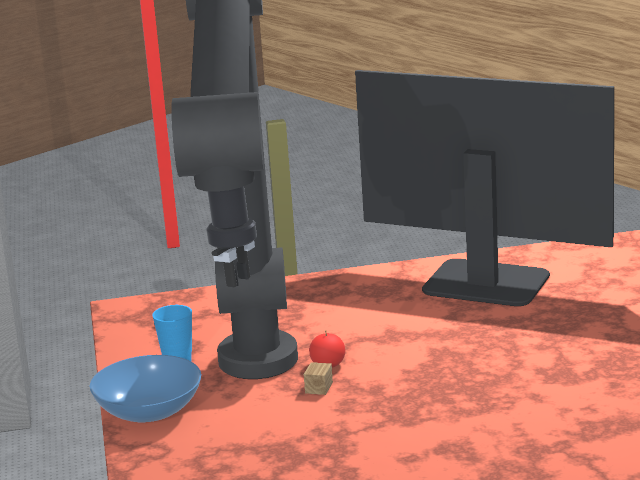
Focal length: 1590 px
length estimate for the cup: 0.1 meters.
